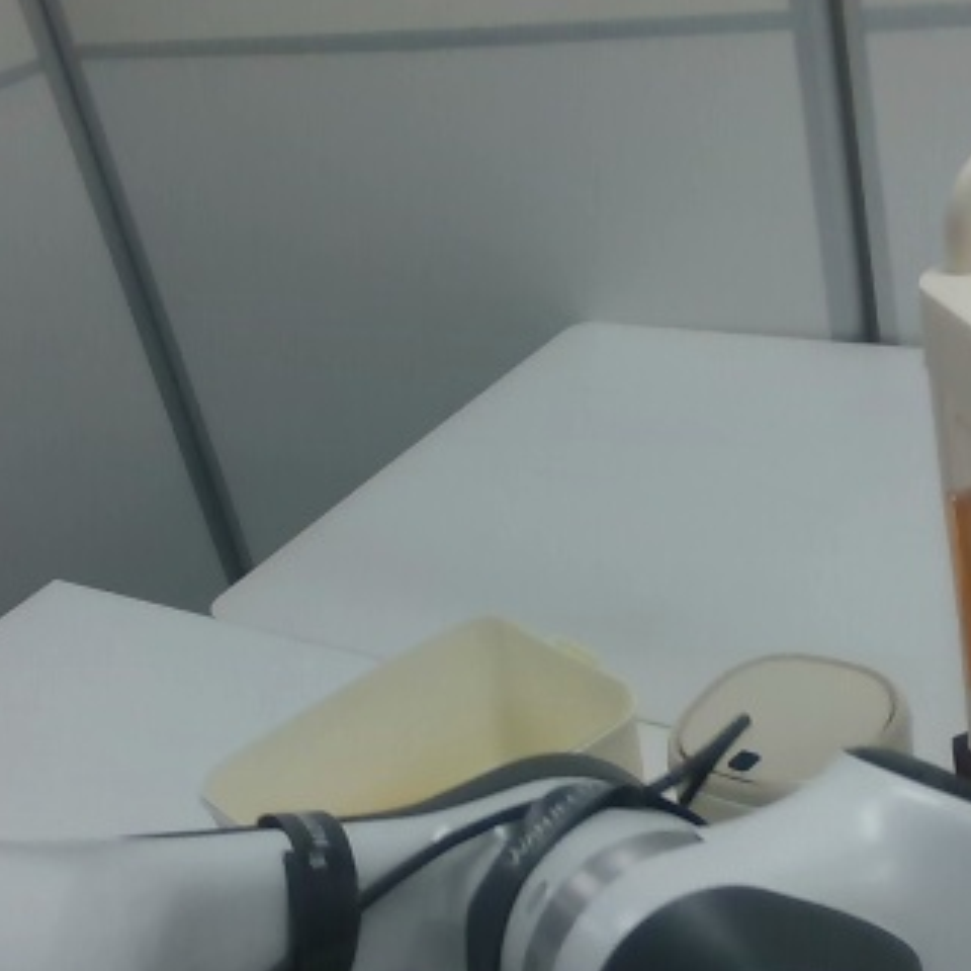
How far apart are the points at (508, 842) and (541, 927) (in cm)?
4.9
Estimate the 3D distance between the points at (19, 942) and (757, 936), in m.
0.212
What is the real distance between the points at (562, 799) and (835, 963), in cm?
12.1
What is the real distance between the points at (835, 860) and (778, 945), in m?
0.042
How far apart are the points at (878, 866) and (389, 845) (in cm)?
16.4
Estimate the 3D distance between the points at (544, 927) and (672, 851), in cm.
4.7
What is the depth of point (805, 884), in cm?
56.5
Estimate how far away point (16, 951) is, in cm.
46.2
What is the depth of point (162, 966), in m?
0.527
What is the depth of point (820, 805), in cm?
59.0
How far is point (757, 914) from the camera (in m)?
0.550
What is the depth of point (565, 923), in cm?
57.2
